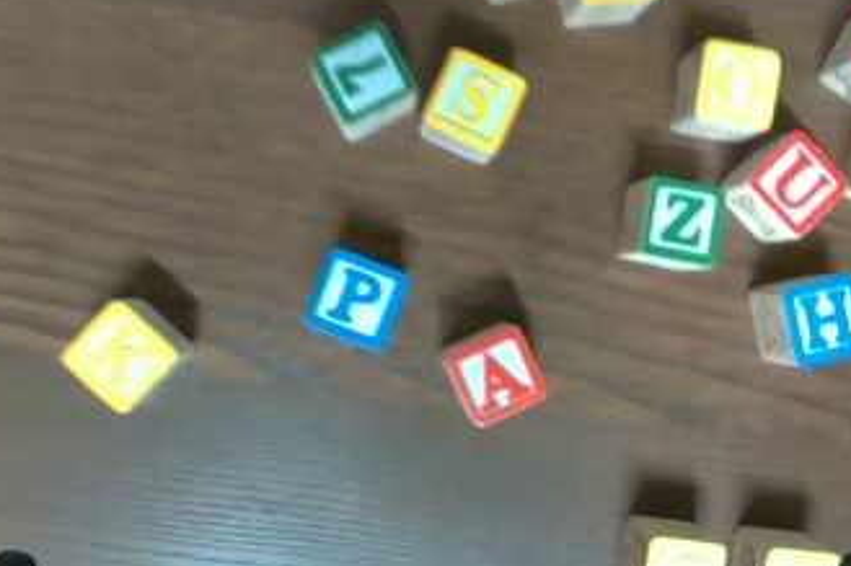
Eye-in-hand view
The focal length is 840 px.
In this image, the depth of the yellow cube at column 728, row 73 is roughly 31.3 cm.
The real-world width of the block at column 125, row 355 is close to 3.4 cm.
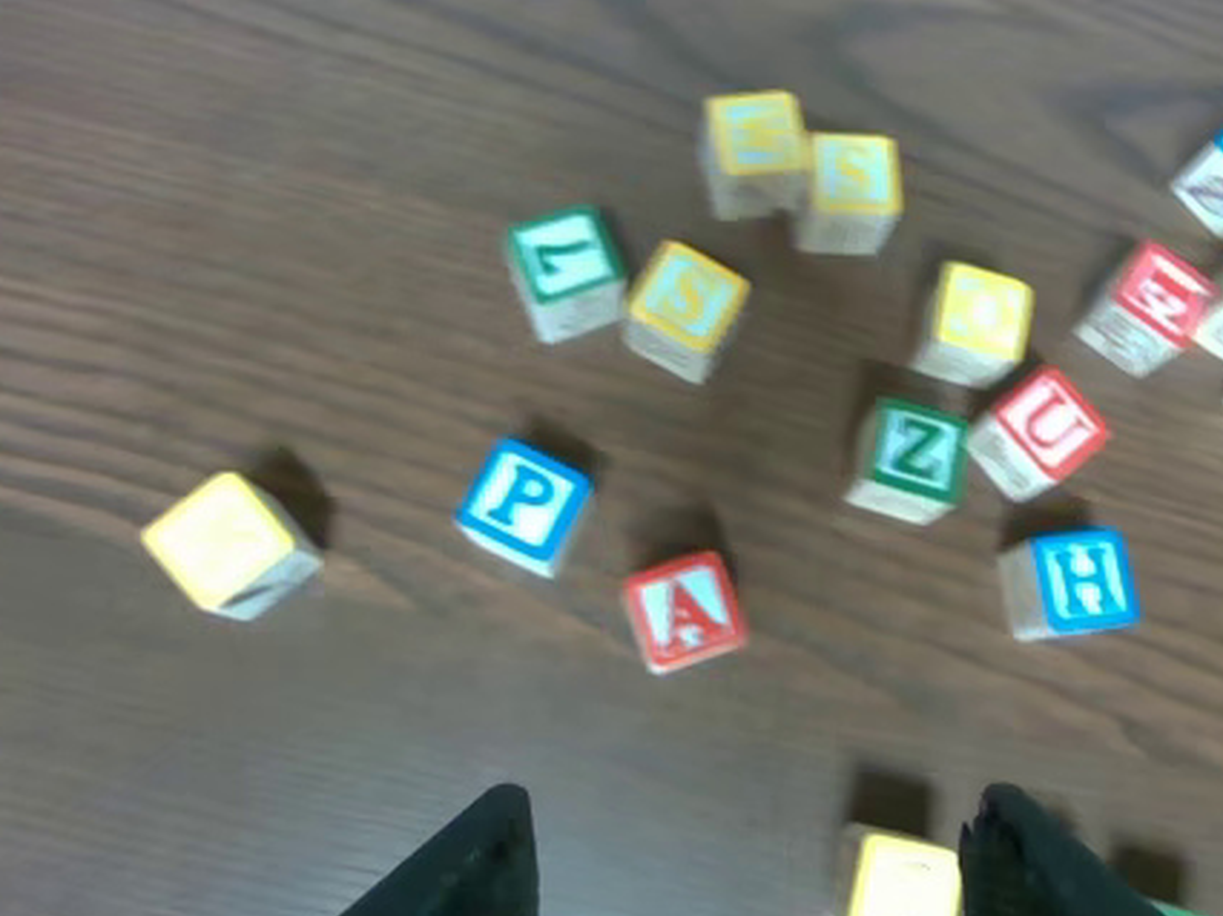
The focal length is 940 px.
In this image, the depth of the block at column 225, row 541 is roughly 26.7 cm.
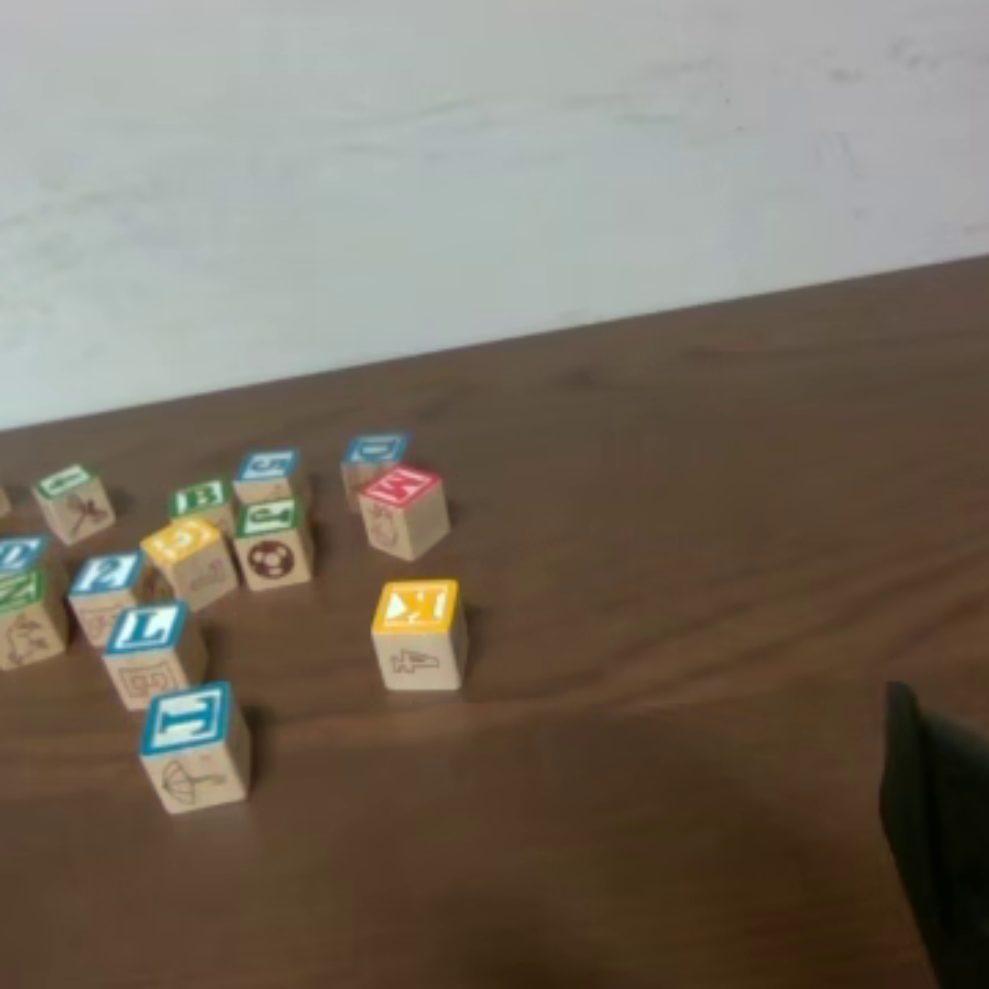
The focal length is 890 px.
In this image, the depth of the yellow block at column 418, row 603 is roughly 34.1 cm.
